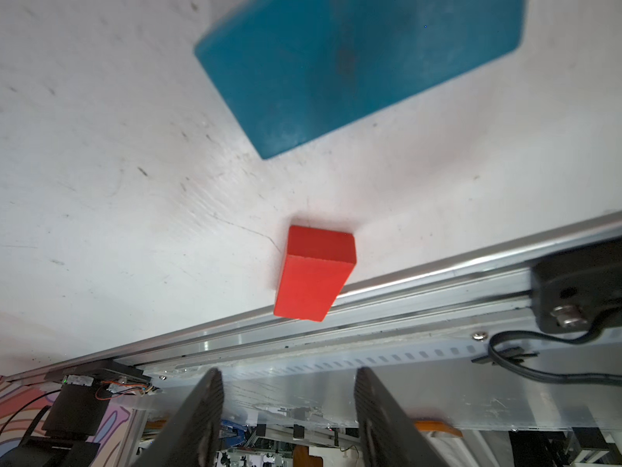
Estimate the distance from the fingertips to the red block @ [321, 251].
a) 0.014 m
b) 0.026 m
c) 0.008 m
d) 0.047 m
d
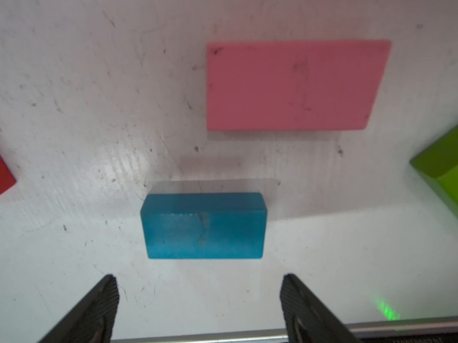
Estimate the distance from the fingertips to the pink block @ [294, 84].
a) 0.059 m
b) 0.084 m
b
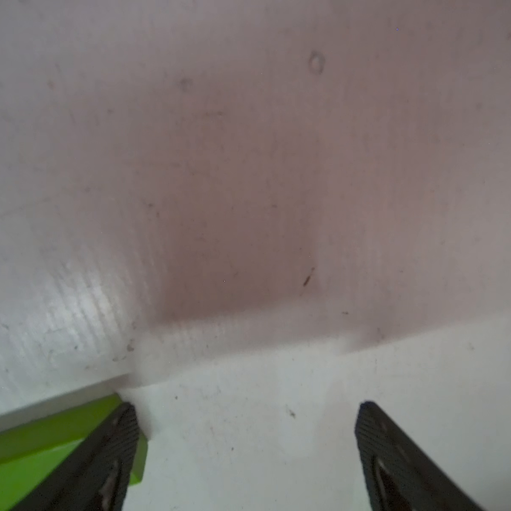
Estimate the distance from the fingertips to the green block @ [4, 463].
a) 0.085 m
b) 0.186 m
a
